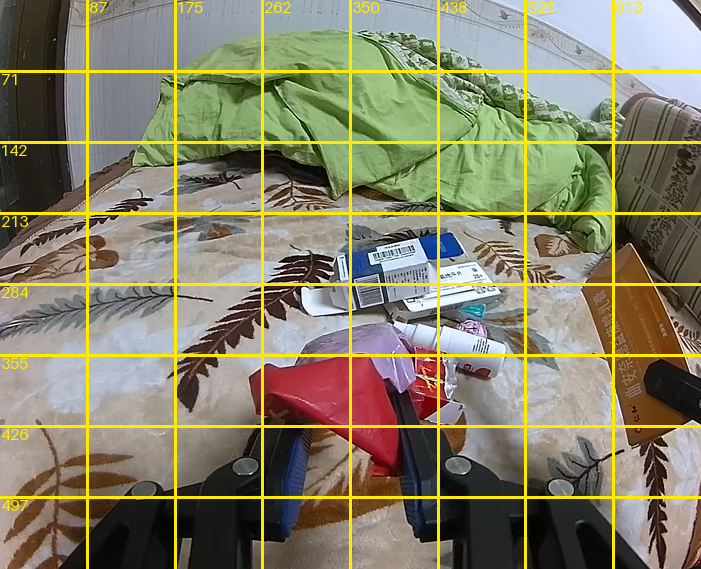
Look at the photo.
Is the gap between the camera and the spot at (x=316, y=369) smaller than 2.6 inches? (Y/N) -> N
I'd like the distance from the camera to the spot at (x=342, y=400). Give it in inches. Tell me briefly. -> Around 3.3 inches.
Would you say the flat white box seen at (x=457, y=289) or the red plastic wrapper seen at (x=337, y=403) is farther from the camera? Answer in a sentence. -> The flat white box is the farther one.
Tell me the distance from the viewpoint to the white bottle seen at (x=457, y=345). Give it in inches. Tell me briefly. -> Estimated at 10.2 inches.
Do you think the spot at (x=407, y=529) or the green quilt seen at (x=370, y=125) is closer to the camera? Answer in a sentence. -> The nearer one is the spot at (x=407, y=529).
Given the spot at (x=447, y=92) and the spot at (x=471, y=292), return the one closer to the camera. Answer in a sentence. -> It looks like the spot at (x=471, y=292) is nearer.
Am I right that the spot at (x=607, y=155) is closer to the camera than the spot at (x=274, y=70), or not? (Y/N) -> N
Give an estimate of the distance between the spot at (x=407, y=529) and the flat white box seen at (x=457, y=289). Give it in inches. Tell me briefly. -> About 8.9 inches apart.
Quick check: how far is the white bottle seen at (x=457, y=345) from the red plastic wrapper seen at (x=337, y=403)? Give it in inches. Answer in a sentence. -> It comes to 7.8 inches.
